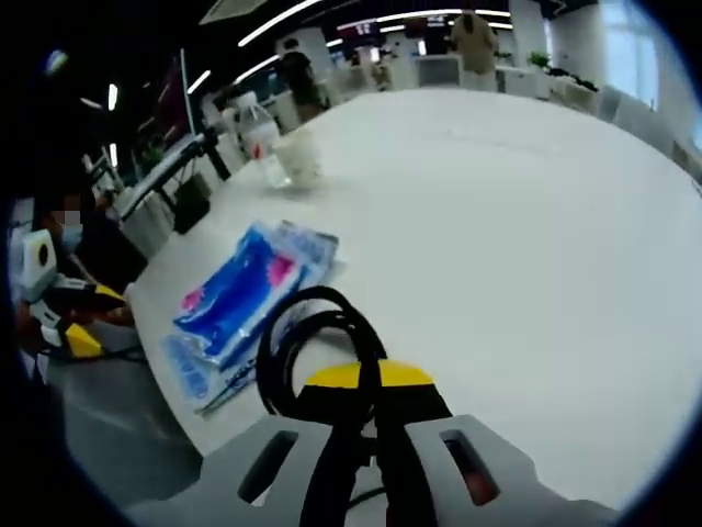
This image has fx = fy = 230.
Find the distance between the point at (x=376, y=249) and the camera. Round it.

Around 22 centimeters.

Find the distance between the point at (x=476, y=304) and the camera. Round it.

Around 16 centimeters.

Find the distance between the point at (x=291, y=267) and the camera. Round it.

Around 21 centimeters.

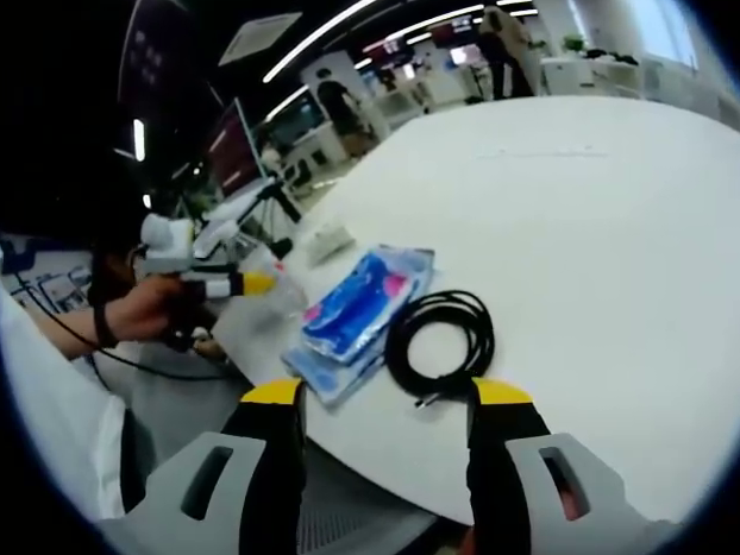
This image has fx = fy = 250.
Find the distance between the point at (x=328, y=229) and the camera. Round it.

Around 41 centimeters.

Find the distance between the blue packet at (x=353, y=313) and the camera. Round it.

Around 29 centimeters.

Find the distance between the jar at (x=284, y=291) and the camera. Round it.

Around 34 centimeters.

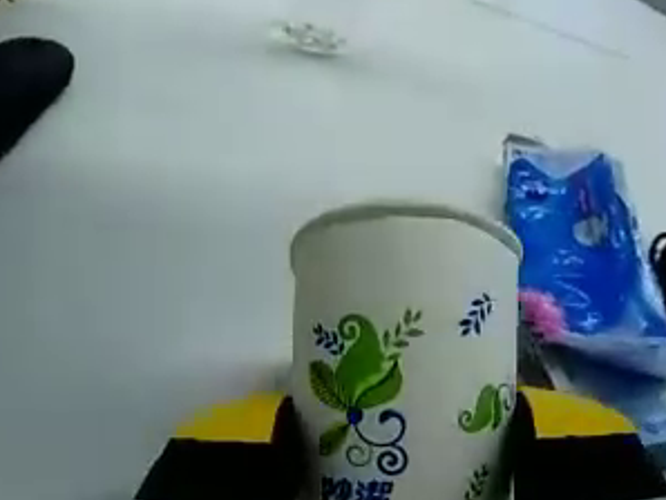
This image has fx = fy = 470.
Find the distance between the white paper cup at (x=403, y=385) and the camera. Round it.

Around 9 centimeters.

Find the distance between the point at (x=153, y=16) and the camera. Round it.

Around 29 centimeters.

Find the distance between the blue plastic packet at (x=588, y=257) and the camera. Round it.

Around 22 centimeters.

